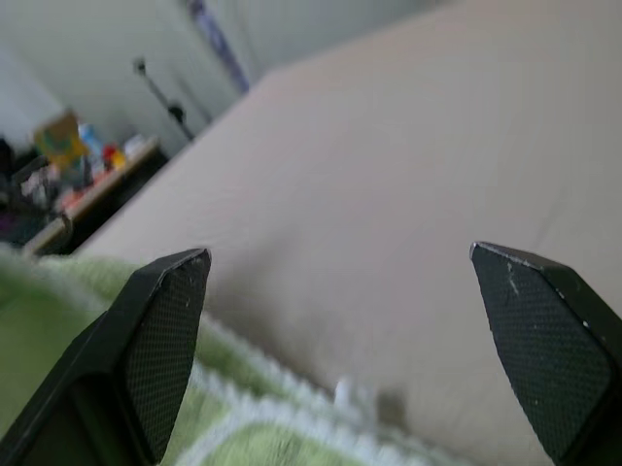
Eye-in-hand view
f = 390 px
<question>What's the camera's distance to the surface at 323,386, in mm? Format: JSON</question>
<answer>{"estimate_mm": 187}</answer>
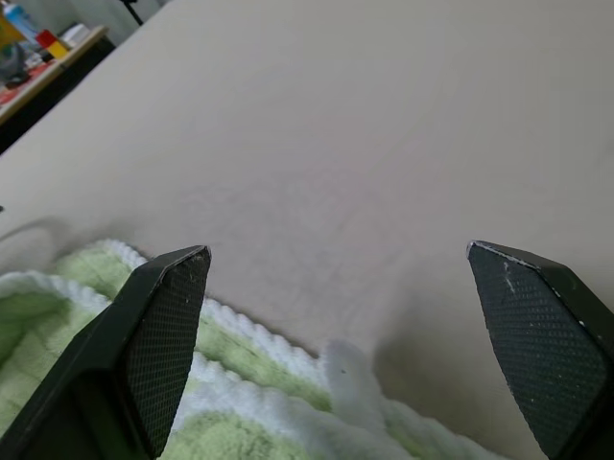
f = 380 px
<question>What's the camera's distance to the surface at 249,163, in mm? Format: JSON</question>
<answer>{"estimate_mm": 216}</answer>
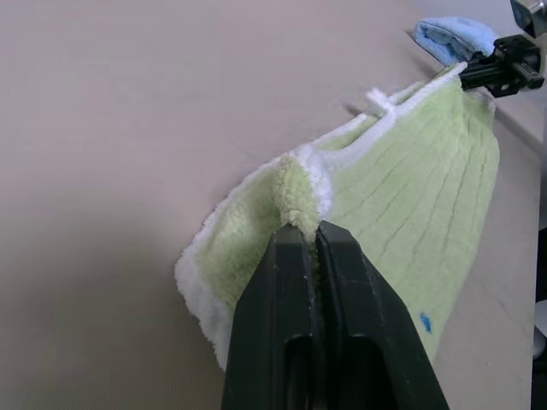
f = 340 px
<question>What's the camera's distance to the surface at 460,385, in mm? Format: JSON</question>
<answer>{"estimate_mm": 152}</answer>
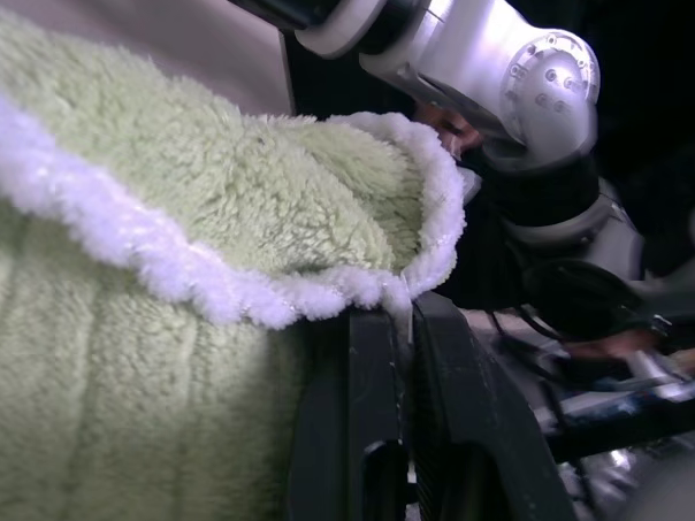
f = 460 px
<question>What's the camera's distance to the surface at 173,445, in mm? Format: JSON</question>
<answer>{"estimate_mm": 68}</answer>
